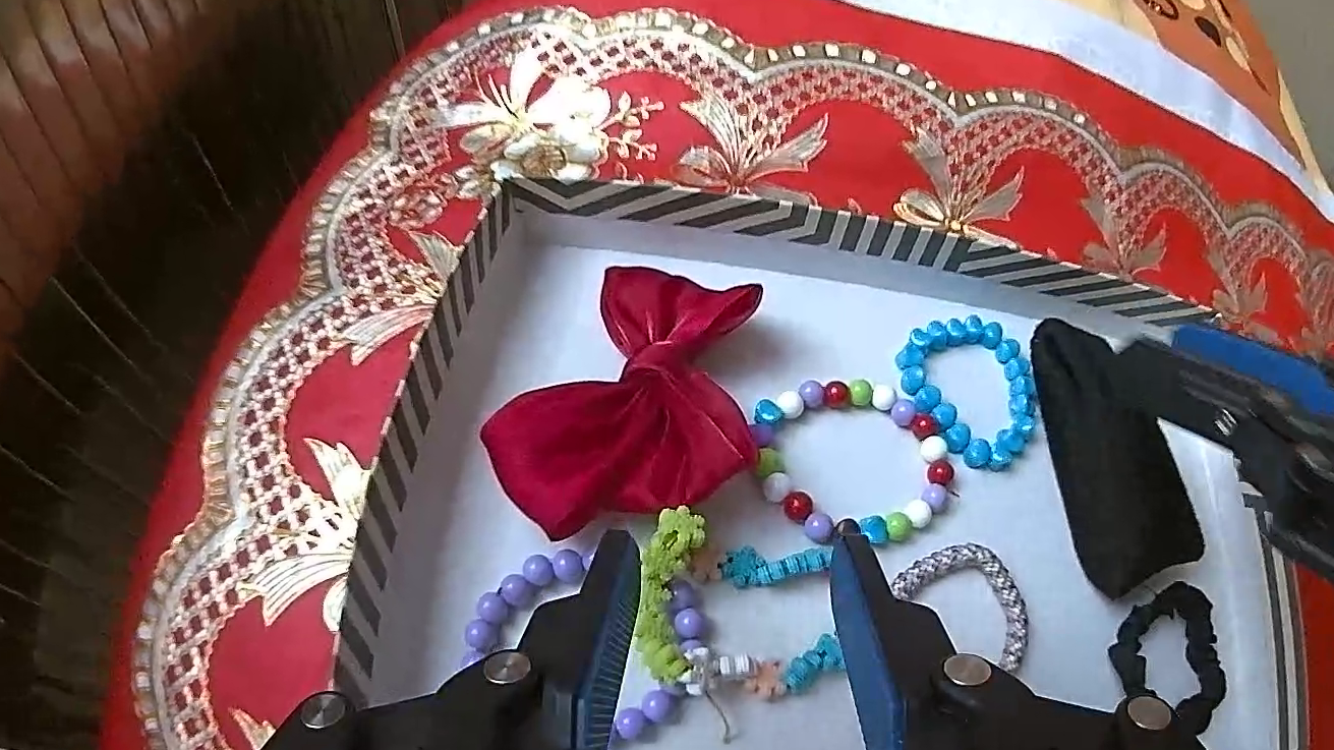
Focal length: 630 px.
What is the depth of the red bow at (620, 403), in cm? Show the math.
Real span ≈ 7.1 cm
Endpoints: (511, 400), (739, 408)
Span in pixels = sqrt((739 - 511)^2 + (408 - 400)^2) = 228 px
Depth = focal length * real span / span in pixels = 630 * 7.1 / 228 = 19.6 cm
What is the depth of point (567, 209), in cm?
22.4
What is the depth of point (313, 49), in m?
0.342
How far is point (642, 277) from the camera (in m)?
0.223
